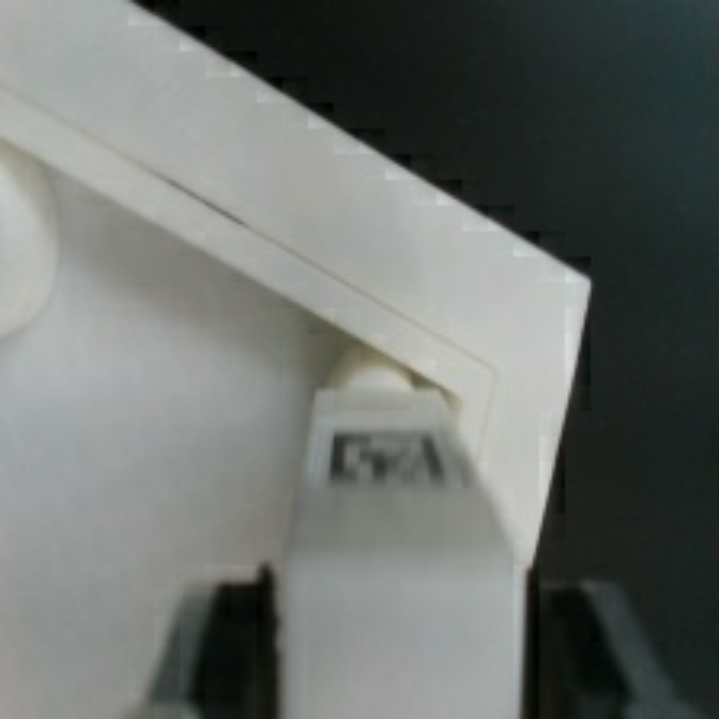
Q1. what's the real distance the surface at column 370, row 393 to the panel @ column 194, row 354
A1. The straight-line distance between the surface at column 370, row 393 and the panel @ column 194, row 354 is 60 mm.

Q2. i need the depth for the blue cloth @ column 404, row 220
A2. I can't tell, because I don't see any blue cloth.

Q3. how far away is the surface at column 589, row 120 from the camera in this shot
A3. The picture puts the surface at column 589, row 120 at a depth of 160 mm.

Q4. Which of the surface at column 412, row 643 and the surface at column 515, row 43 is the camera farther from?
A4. Comparing how far the surface at column 412, row 643 and the surface at column 515, row 43 are from the camera, the farther is the surface at column 515, row 43.

